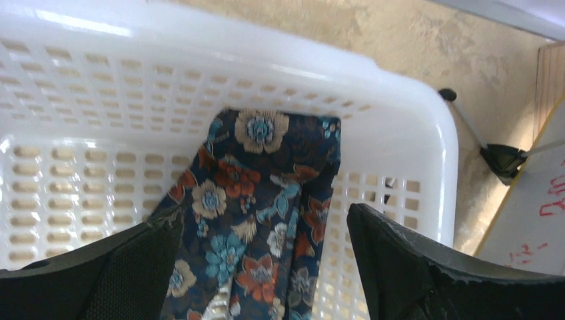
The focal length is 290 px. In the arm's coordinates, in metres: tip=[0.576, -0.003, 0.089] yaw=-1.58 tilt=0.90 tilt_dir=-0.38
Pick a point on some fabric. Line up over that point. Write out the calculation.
Fabric: pixel (252, 190)
Where the gripper would land: (243, 198)
Gap right in the picture ≈ 0.007 m
Gap up in the picture ≈ 0.005 m
Picture right, in the arm's axes = (cos(yaw), sin(yaw)) = (cos(-1.58), sin(-1.58)) = (-0.009, -1.000)
Picture up, in the arm's axes = (-sin(yaw), cos(yaw)) = (1.000, -0.009)
Move = gap right * picture right + gap up * picture up = 0.007 * (-0.009, -1.000) + 0.005 * (1.000, -0.009) = (0.005, -0.007) m
Goal = tip + move = (0.576, -0.003) + (0.005, -0.007) = (0.581, -0.010) m
Length of the move = sqrt(0.005^2 + (-0.007)^2) = 0.009 m
Lined up to begin with (within 0.02 m)? 0.009 < 0.02, so yes
